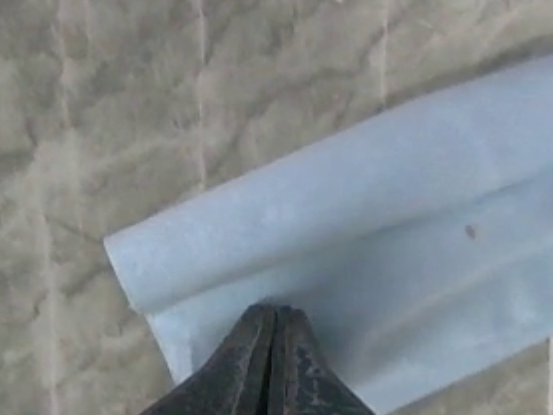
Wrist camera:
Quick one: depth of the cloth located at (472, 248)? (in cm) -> approx. 15.7 cm
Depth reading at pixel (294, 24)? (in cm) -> approx. 14.3 cm
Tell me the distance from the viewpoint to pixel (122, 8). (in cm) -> approx. 13.8 cm
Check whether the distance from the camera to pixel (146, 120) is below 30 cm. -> yes
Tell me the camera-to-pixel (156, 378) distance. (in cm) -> approx. 15.3 cm
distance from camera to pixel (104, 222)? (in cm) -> approx. 14.5 cm
